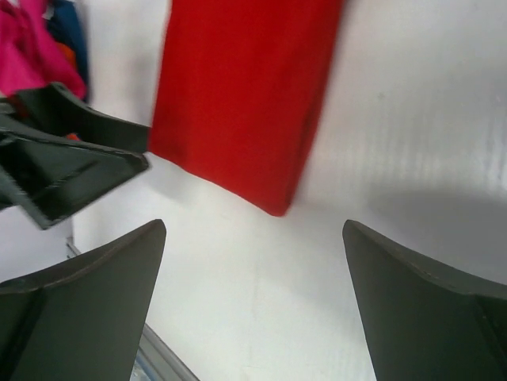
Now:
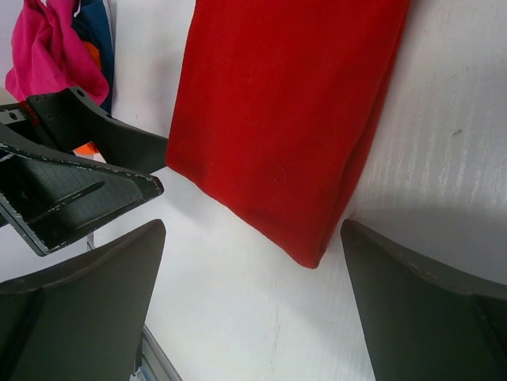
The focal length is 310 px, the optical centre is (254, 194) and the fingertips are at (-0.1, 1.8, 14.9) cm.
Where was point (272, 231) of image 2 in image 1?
[246, 192]
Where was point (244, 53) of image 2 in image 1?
[216, 46]
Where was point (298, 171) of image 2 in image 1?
[265, 140]
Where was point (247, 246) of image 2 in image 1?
[225, 213]
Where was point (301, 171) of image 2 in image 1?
[268, 139]
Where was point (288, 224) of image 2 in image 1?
[259, 184]
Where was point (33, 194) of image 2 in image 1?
[34, 173]
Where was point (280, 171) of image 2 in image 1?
[251, 142]
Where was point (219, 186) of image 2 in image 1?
[199, 163]
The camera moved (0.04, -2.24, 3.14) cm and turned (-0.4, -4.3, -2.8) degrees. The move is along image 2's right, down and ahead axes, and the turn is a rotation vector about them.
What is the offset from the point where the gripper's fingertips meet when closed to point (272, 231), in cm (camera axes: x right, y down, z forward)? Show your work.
Same point in image 1: (246, 192)
Lens distortion: small
Corrected for the turn = (246, 192) rotated by (0.4, 4.3, 2.8) degrees = (269, 190)
Shift in y = 190 - 231 = -41 px
Pixels from centre = 190 - 194 = -4 px
Depth = (focal length * move down - pixels from centre * move ahead) / shift = (310 * (-2.24) - (-4) * 3.14) / (-41) = (-694.4 - (-12.56)) / (-41) = -681.84 / (-41) = 16.6 cm
Right of the camera = (x - centre x) * depth / focal length = (272 - 254) * 16.6 / 310 = 1.0 cm
Down from the camera = (y - centre y) * depth / focal length = (231 - 194) * 16.6 / 310 = 2.0 cm
Offset = (right, down, depth) - fingertips = (1.0, 2.0, 16.6) - (-0.1, 1.8, 14.9) = (1.1, 0.2, 1.7) cm
Between the fingers? maybe
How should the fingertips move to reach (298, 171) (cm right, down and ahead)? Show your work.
Same point in image 1: (265, 140)
Lens distortion: small
Corrected for the turn = (265, 140) rotated by (0.4, 4.3, 2.8) degrees = (291, 139)
Shift in y = 139 - 171 = -32 px
Pixels from centre = 139 - 194 = -55 px
Depth = (focal length * move down - pixels from centre * move ahead) / shift = (310 * (-2.24) - (-55) * 3.14) / (-32) = (-694.4 - (-172.7)) / (-32) = -521.7 / (-32) = 16.3 cm
Right of the camera = (x - centre x) * depth / focal length = (298 - 254) * 16.3 / 310 = 2.3 cm
Down from the camera = (y - centre y) * depth / focal length = (171 - 194) * 16.3 / 310 = -1.2 cm
Offset = (right, down, depth) - fingertips = (2.3, -1.2, 16.3) - (-0.1, 1.8, 14.9) = (2.4, -3.0, 1.4) cm
Between the fingers? no
